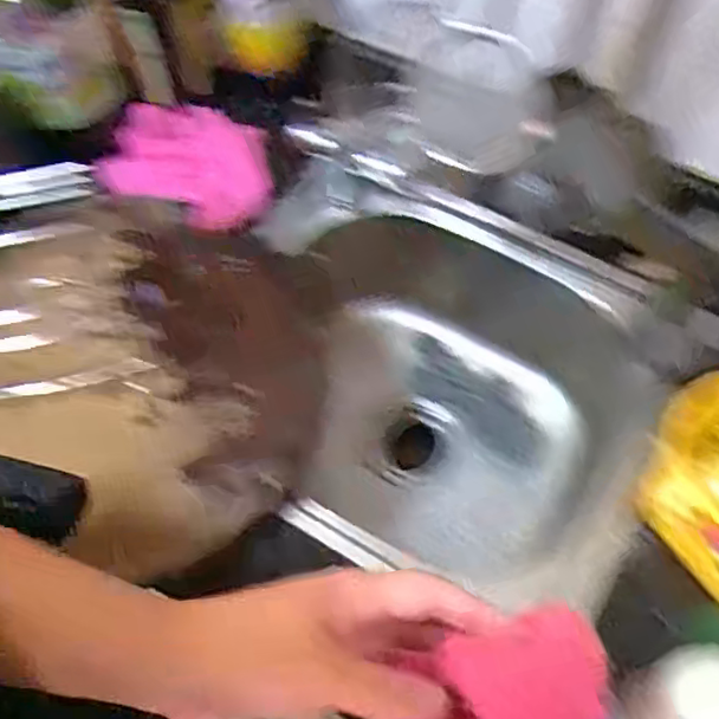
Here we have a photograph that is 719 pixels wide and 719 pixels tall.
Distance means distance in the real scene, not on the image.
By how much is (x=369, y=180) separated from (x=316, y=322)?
154mm

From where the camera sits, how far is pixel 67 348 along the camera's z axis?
615 mm

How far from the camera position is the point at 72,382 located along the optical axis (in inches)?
23.60

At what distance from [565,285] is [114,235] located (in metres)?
0.440

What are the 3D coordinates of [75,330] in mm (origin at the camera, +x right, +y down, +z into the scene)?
(-231, -24, 621)

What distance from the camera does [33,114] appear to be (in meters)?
0.731

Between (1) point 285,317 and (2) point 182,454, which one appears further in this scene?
(1) point 285,317

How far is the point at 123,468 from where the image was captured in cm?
58.7

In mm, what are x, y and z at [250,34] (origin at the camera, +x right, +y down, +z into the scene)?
(-108, -320, 754)

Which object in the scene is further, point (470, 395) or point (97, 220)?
point (470, 395)

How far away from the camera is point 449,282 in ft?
2.751

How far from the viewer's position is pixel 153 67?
779 millimetres

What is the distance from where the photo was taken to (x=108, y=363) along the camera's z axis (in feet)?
2.027

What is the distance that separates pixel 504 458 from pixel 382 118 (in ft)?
1.249

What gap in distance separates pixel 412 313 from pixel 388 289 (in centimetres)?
4.1

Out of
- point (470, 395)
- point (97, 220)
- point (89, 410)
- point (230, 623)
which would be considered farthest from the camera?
point (470, 395)

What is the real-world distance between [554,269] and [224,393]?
36.1 centimetres

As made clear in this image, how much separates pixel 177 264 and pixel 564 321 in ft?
1.311

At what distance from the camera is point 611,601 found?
0.653 m

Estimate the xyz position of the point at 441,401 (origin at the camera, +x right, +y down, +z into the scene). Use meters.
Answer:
(0.094, 0.048, 0.878)

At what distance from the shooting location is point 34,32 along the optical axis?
26.00 inches

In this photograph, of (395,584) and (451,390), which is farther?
(451,390)

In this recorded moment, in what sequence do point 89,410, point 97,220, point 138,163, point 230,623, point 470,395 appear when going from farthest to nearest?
1. point 470,395
2. point 138,163
3. point 97,220
4. point 89,410
5. point 230,623
